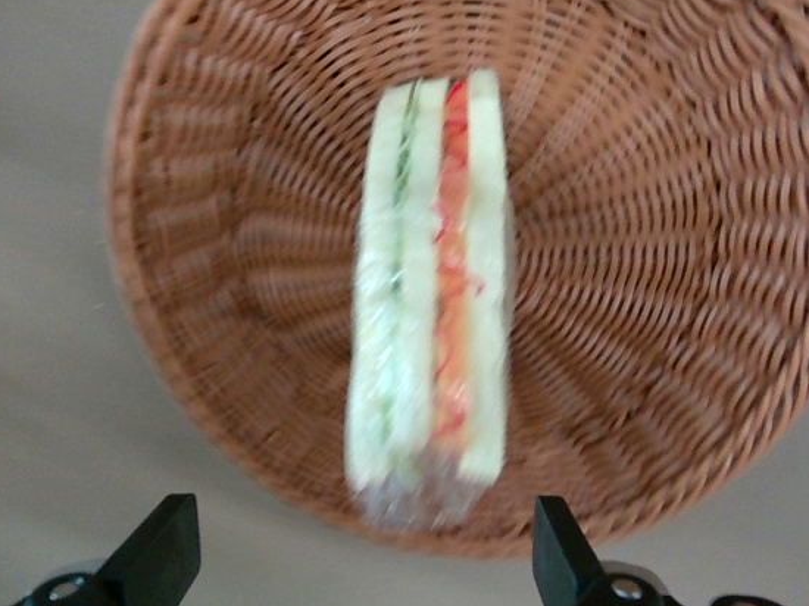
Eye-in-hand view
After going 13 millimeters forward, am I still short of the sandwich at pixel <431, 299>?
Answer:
Yes.
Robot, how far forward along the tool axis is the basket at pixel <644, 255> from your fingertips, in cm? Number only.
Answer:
10.0
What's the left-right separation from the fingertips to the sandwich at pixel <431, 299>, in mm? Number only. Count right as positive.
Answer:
18
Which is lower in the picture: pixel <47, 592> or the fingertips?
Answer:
Pixel <47, 592>.
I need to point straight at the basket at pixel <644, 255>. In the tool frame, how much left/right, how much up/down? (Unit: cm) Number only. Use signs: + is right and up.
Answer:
11.5, 6.6
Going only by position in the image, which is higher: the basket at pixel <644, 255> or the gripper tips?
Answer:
The basket at pixel <644, 255>.
